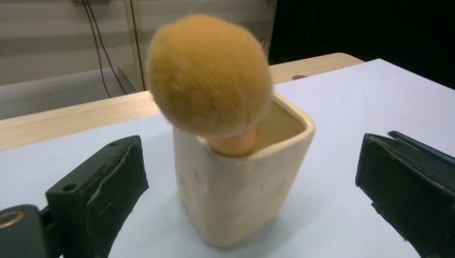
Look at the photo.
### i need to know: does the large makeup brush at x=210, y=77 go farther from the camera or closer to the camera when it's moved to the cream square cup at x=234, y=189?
farther

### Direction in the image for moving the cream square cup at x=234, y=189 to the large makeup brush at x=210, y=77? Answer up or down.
up

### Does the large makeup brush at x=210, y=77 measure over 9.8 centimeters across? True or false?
false

